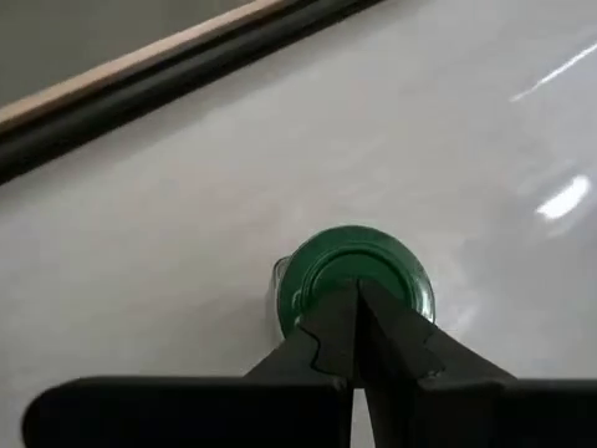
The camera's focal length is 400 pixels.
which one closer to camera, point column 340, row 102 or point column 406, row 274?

Point column 406, row 274

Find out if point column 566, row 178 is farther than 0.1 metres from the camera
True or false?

True

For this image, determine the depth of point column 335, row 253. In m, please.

Around 0.109 metres

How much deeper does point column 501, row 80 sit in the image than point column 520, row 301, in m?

Around 0.045 metres

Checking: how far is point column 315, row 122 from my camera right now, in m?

Around 0.237 metres

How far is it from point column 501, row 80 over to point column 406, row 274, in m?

Around 0.217 metres

